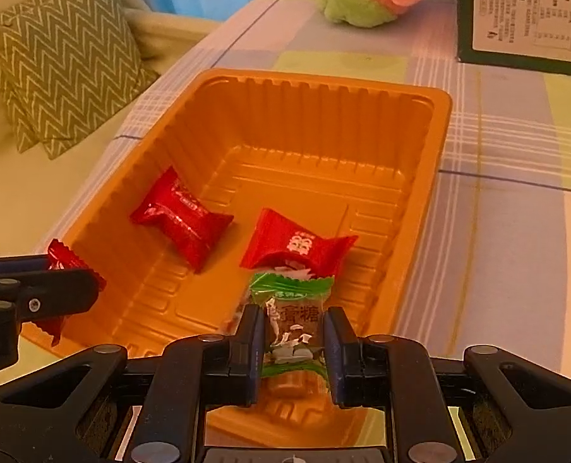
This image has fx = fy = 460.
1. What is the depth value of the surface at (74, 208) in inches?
About 16.1 inches.
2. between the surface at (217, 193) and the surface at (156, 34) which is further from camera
The surface at (156, 34).
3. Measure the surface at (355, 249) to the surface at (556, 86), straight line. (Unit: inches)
About 11.3 inches.
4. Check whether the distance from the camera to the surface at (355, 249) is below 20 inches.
Yes.
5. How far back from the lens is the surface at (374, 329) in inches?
About 8.5 inches.
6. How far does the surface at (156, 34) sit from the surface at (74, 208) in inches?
About 36.3 inches.
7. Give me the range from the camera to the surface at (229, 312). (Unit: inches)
About 12.2 inches.
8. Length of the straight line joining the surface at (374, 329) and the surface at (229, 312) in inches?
About 4.9 inches.
